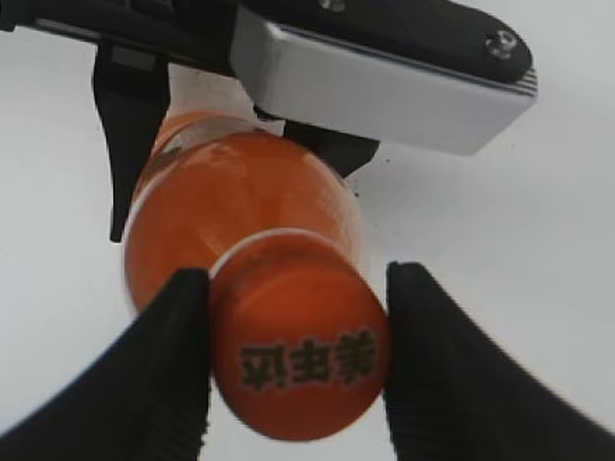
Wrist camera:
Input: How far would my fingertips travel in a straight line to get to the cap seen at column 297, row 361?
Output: roughly 0.3 inches
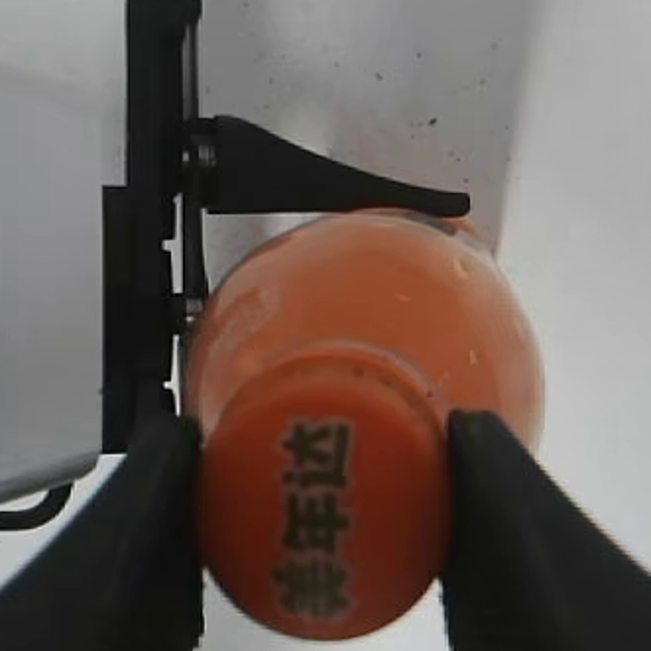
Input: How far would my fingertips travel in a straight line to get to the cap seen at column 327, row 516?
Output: roughly 0.2 inches
